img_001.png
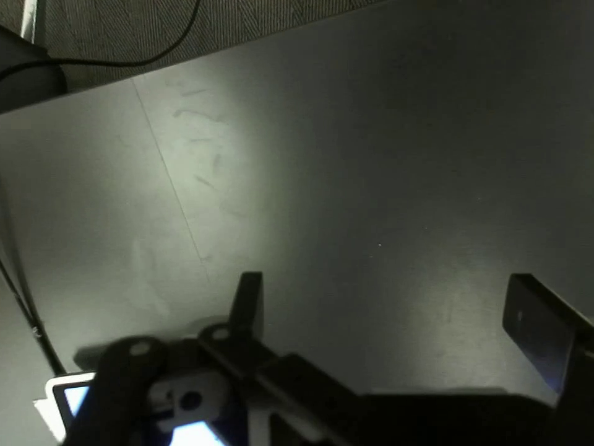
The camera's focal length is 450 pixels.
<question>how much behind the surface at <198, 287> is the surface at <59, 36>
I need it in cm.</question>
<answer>67.1</answer>
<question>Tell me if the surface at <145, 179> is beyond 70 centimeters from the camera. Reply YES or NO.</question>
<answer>NO</answer>
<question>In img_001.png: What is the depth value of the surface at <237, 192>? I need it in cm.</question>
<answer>47.9</answer>
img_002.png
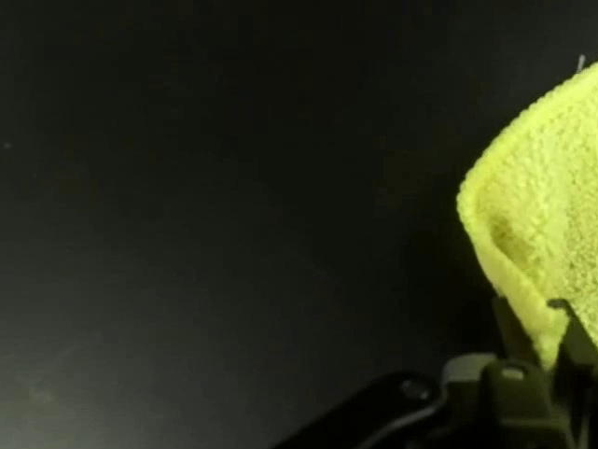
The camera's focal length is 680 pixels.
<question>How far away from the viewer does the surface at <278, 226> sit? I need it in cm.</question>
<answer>17.9</answer>
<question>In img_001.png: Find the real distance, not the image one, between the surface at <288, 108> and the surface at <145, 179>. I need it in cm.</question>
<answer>18.2</answer>
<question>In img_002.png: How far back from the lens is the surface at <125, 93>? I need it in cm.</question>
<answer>18.3</answer>
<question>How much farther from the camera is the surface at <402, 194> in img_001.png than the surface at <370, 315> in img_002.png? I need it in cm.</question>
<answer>26.8</answer>
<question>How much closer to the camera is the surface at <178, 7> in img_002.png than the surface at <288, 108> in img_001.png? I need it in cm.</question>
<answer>24.9</answer>
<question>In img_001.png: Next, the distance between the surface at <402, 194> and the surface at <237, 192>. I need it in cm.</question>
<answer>16.9</answer>
